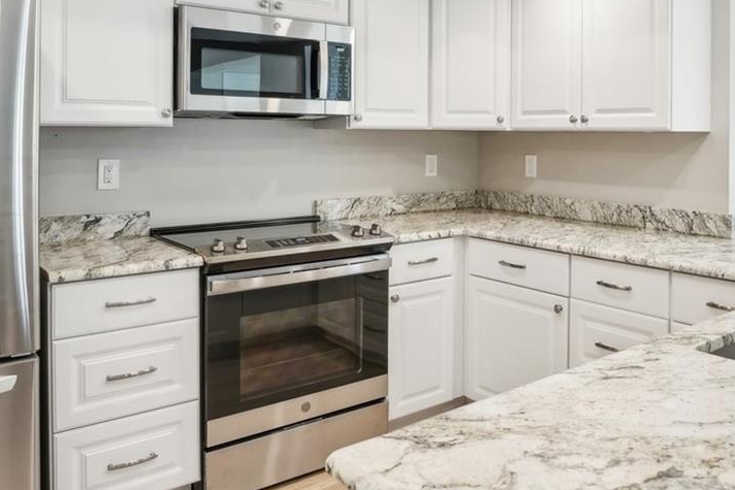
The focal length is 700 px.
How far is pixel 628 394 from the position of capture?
3.66ft

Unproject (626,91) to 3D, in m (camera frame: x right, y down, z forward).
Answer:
(1.12, -0.66, 2.80)

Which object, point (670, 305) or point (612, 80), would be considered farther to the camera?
point (612, 80)

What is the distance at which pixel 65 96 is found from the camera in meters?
2.57

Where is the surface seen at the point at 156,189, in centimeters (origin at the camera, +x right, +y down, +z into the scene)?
(-84, -26, 310)

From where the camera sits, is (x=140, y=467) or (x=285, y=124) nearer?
(x=140, y=467)

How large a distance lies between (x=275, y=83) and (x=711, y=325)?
201 cm

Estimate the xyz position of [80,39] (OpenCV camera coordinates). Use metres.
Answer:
(-0.98, -0.73, 2.57)

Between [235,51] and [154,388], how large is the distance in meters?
1.26

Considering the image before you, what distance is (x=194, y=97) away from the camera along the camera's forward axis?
2750 millimetres

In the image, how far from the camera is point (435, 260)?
3165mm

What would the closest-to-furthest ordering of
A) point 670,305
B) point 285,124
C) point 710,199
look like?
point 670,305
point 710,199
point 285,124

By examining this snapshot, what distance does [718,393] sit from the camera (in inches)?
43.1

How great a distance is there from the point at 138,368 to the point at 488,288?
4.70 feet

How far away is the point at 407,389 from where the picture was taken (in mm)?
3169

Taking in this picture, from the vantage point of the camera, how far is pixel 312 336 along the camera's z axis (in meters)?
2.85

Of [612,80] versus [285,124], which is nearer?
[612,80]

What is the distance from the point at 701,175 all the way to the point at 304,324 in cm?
179

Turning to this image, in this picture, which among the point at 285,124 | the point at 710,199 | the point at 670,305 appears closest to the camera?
the point at 670,305

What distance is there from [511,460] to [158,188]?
96.8 inches

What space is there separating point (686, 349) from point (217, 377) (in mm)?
1790

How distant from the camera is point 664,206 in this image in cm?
304

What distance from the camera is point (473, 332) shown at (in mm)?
3263
